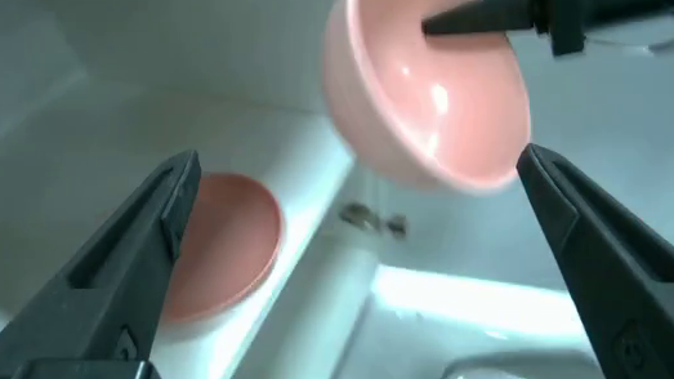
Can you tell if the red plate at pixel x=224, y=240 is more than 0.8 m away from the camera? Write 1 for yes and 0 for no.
0
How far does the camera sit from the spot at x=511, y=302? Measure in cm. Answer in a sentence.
The spot at x=511, y=302 has a depth from the camera of 77.6 cm.
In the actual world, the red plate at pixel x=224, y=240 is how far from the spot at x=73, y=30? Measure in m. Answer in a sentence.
distance from the red plate at pixel x=224, y=240 to the spot at x=73, y=30 is roughly 0.433 m
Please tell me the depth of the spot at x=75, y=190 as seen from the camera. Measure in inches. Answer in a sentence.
The camera sees the spot at x=75, y=190 at a depth of 19.1 in.
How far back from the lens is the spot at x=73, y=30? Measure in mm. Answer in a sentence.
The distance between the lens and the spot at x=73, y=30 is 593 mm.
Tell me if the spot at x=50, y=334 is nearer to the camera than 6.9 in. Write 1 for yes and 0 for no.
1
